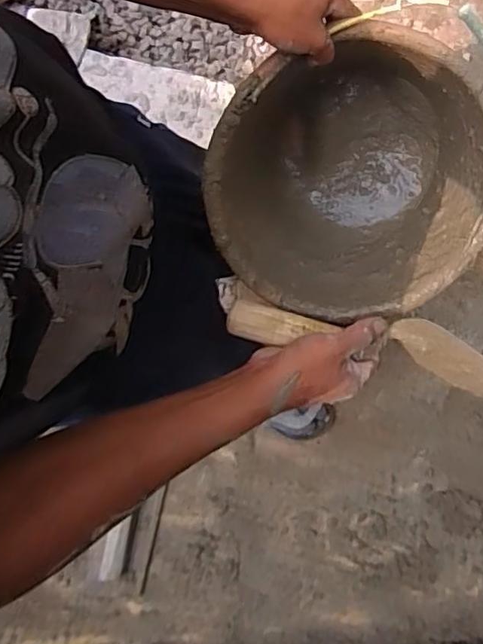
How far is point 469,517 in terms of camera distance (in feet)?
3.838

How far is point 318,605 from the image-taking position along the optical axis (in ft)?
4.183

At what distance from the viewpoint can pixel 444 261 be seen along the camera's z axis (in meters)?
0.513

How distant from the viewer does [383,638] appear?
1228 millimetres

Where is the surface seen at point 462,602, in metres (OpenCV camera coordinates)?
(0.448, 0.512, 1.199)

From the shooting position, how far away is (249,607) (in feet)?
4.320

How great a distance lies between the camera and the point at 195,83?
1117mm

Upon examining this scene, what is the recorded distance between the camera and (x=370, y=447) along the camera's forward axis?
4.140ft

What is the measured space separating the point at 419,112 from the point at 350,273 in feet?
0.703

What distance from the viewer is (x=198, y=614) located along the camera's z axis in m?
1.350

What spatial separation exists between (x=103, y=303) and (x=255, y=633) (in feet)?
3.545

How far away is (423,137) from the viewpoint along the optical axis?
60.2cm

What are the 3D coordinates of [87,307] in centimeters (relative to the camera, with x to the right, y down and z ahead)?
(-9.2, -1.9, 39.3)

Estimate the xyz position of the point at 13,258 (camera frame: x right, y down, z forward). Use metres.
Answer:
(-0.111, -0.040, 0.313)
